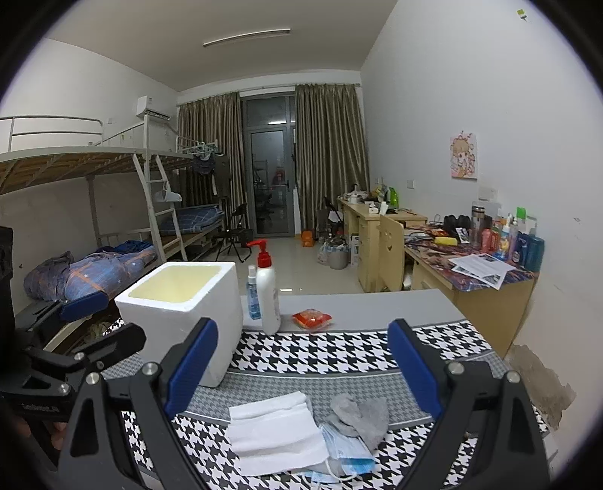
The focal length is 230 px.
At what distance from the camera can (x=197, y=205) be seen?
12.513ft

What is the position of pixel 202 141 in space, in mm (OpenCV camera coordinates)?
(-1775, -2065, 3483)

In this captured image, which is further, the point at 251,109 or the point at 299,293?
the point at 251,109

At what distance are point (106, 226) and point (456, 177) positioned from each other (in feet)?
11.543

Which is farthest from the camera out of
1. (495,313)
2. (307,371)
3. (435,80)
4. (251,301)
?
(435,80)

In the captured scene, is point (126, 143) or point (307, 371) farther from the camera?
point (126, 143)

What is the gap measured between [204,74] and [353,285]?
408.6 centimetres

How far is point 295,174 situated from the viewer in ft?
12.484

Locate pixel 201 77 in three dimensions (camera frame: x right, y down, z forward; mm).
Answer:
(-1747, -3140, 2847)

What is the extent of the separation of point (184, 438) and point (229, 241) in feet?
11.493

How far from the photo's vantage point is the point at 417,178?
188.8 centimetres

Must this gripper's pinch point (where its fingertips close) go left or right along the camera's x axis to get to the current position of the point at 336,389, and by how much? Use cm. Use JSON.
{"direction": "right", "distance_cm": 5.5}

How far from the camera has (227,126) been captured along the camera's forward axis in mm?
3381

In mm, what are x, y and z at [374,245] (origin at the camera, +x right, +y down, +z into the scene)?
(598, -99, 1838)

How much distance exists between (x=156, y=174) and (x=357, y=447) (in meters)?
3.843

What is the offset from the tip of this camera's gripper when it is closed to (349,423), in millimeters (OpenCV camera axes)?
(57, 166, 95)

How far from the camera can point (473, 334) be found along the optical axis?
39.0 centimetres

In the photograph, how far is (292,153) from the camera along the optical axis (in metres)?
3.711

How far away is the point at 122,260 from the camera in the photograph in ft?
4.689

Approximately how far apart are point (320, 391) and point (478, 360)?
315mm

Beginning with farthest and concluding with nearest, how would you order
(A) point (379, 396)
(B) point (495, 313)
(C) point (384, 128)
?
(C) point (384, 128) > (B) point (495, 313) > (A) point (379, 396)

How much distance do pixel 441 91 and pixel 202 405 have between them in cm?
207.9

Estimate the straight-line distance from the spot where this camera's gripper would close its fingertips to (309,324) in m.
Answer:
0.355

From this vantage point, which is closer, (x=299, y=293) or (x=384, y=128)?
(x=299, y=293)

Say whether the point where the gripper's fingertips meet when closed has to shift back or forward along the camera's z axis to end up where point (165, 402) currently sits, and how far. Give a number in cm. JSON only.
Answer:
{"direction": "back", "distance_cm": 7.3}

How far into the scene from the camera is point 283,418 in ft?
0.827

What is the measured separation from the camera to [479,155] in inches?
38.26
